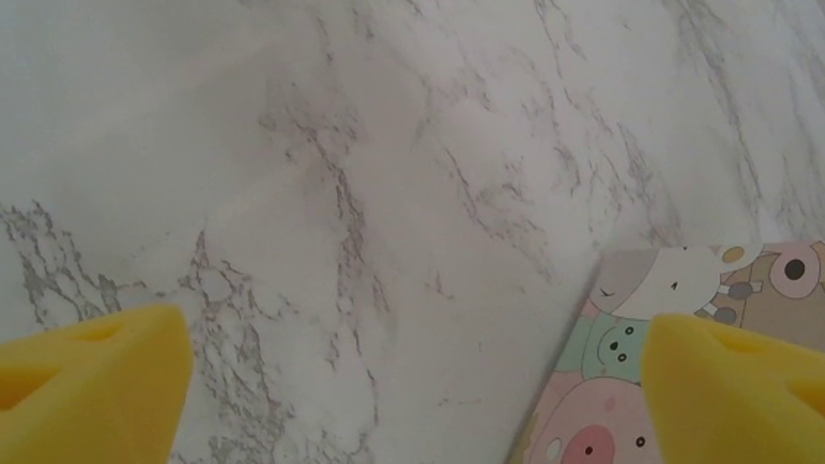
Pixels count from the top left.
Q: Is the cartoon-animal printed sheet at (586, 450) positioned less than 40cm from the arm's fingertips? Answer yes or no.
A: Yes.
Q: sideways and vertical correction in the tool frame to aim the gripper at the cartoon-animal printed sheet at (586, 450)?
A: Right 6.6cm, down 13.1cm.
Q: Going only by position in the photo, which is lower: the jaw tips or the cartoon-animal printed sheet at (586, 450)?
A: The cartoon-animal printed sheet at (586, 450).
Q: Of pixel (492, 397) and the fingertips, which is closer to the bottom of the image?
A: Pixel (492, 397).
